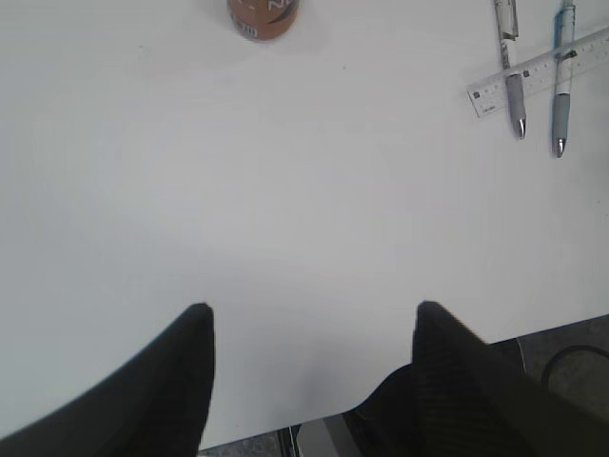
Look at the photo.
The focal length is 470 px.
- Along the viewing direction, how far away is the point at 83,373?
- 36.3 centimetres.
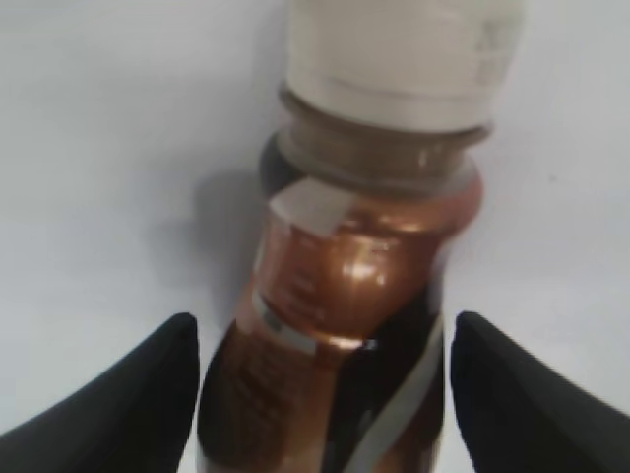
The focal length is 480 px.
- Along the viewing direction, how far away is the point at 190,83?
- 10.3 centimetres.
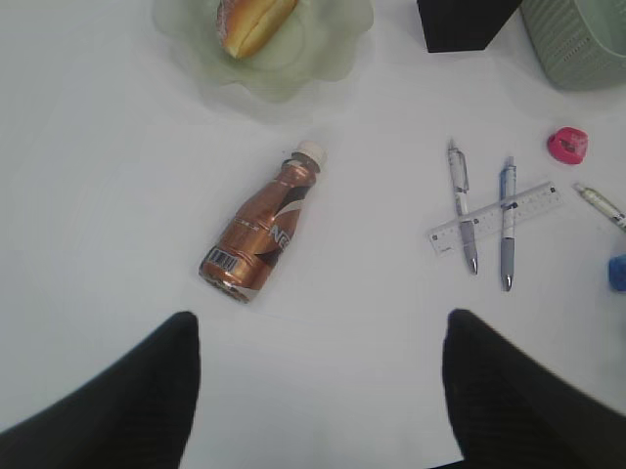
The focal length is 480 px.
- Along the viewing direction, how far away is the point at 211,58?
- 51.0 centimetres.
